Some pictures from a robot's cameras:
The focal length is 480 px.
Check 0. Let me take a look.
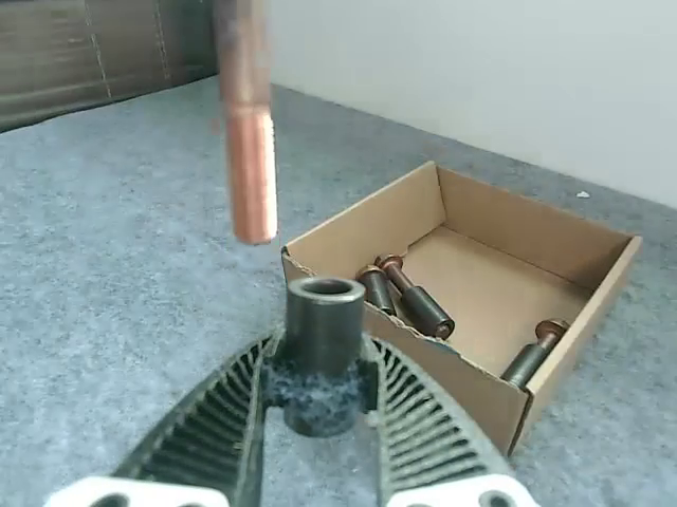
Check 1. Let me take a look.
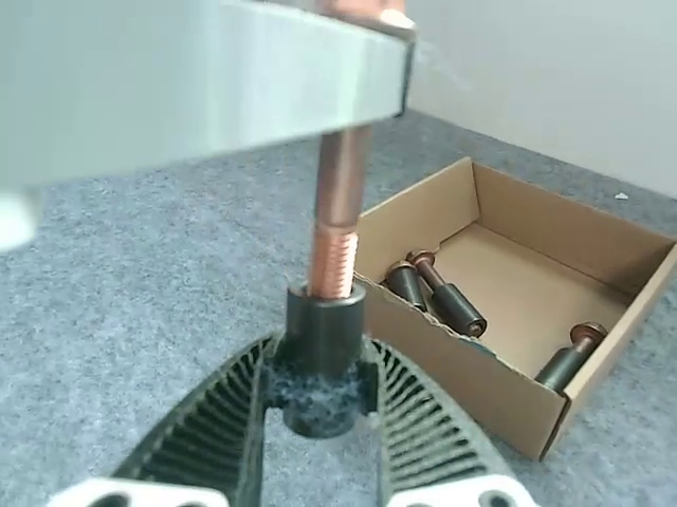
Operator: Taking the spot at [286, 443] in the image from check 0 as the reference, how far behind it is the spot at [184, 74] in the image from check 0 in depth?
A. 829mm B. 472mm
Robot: B.
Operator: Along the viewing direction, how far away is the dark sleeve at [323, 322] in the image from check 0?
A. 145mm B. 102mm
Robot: B.
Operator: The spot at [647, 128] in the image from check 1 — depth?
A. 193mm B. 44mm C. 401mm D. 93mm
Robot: C.
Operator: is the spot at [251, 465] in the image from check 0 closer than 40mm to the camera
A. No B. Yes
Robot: A.
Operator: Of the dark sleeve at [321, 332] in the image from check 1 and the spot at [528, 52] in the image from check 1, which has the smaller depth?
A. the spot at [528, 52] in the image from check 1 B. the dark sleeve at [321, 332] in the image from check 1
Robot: B.
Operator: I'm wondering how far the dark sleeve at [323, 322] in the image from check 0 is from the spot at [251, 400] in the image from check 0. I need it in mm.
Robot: 21mm
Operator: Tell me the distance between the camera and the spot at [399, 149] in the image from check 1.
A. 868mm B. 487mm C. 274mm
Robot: B.
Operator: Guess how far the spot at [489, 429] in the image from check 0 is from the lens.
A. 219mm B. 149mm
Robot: A.
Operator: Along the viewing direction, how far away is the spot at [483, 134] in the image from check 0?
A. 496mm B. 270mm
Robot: A.
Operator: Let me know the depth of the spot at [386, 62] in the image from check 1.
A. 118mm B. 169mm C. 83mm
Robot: C.
